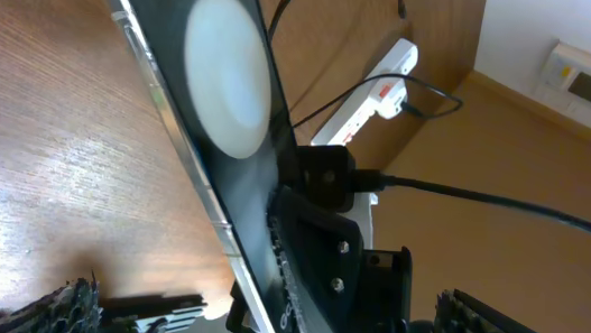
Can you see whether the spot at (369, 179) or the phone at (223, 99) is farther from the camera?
It would be the spot at (369, 179).
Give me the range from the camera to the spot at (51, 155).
Estimated at 0.264 m.
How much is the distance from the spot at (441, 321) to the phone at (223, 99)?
approx 0.092 m
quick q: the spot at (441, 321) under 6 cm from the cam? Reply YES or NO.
NO
